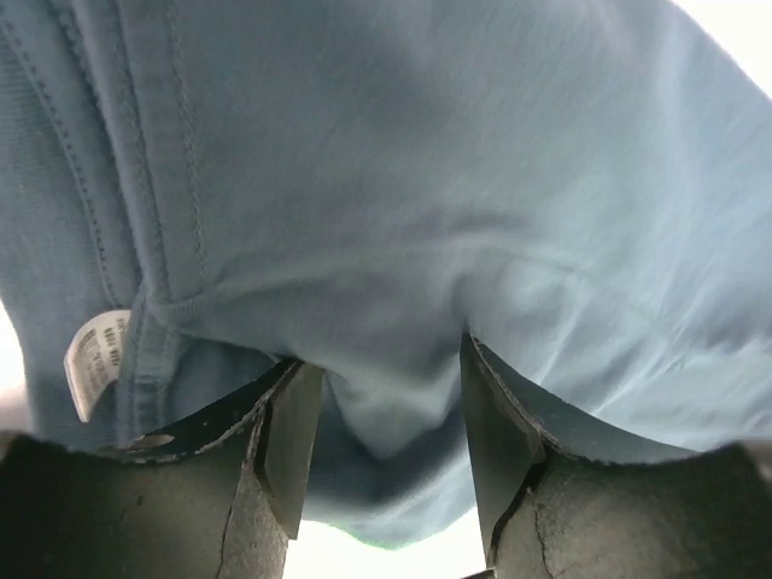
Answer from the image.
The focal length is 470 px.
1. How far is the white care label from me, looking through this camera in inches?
4.5 in
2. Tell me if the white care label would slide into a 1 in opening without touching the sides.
Yes
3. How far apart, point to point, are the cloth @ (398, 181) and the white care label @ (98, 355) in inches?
3.3 in
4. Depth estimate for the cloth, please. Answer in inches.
4.7 in
